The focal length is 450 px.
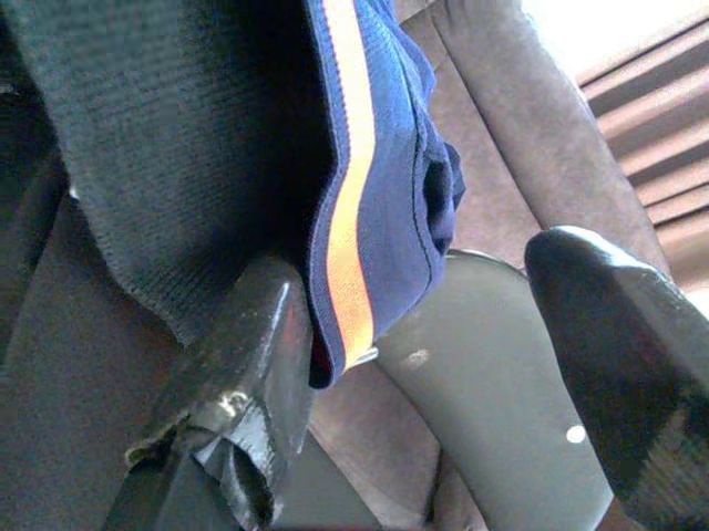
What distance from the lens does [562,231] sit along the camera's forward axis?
9.6cm

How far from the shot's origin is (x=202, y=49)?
0.253ft

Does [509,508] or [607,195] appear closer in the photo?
[509,508]

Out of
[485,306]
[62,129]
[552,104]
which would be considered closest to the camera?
[62,129]

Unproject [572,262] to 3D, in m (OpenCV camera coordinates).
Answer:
(0.041, 0.000, 0.086)

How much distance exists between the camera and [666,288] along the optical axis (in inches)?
2.72

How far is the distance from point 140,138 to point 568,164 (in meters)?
1.047

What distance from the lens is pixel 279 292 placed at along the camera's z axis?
0.072 metres

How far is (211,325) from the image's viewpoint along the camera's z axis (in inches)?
2.65

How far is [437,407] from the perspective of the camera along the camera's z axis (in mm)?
517

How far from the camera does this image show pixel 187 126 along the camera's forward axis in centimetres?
7.6

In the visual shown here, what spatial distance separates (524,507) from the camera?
0.559 metres

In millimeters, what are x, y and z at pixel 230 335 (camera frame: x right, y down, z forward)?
(-18, 11, 64)

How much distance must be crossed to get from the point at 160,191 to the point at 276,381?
0.129 feet

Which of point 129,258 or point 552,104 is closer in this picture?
point 129,258

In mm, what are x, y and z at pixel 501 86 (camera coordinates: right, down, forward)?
(303, -362, 933)

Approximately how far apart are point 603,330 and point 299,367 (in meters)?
0.051

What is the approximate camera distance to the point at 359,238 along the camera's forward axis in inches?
3.85

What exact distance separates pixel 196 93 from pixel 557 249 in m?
0.076

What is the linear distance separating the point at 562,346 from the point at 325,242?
5.2 centimetres

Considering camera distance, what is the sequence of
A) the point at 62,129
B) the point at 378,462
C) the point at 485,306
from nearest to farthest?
the point at 62,129, the point at 485,306, the point at 378,462

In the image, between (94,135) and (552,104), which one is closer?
(94,135)
